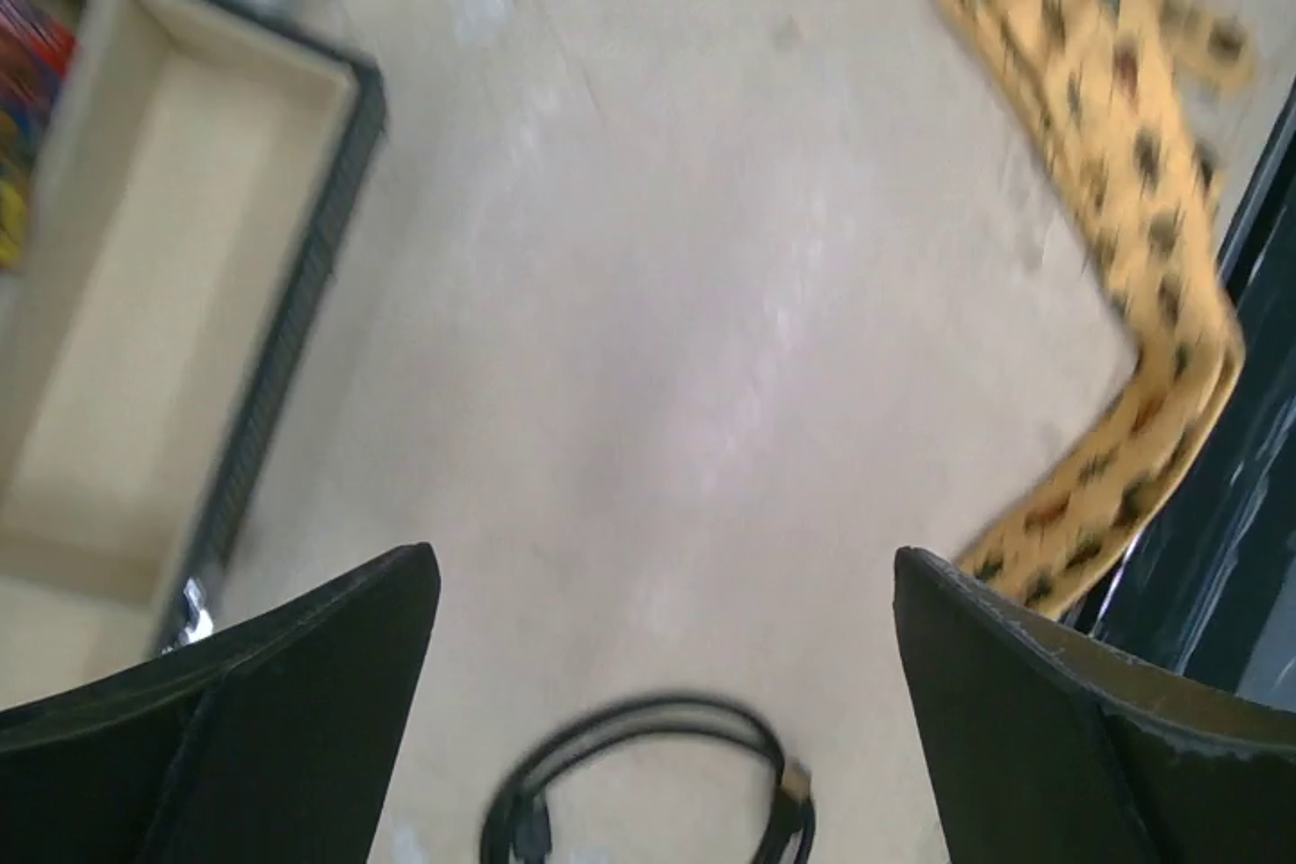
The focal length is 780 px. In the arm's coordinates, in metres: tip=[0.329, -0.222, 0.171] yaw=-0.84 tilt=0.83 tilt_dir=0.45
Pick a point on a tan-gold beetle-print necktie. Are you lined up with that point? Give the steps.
Tan-gold beetle-print necktie: pixel (1080, 54)
Spot straight below the gripper: (557, 477)
Offset right in the picture ≈ 0.216 m
Offset up in the picture ≈ 0.180 m
Picture right, in the arm's axes = (cos(yaw), sin(yaw)) = (cos(-0.84), sin(-0.84)) = (0.667, -0.745)
Picture up, in the arm's axes = (-sin(yaw), cos(yaw)) = (0.745, 0.667)
Move = offset right × picture right + offset up × picture up = 0.216 × (0.667, -0.745) + 0.180 × (0.745, 0.667) = (0.278, -0.041) m
Goal = tip + move = (0.329, -0.222) + (0.278, -0.041) = (0.607, -0.263) m
Length of the move = √(0.278² + (-0.041)²) = 0.281 m
Lined up (within 0.02 m)? 0.281 ≥ 0.02, so no
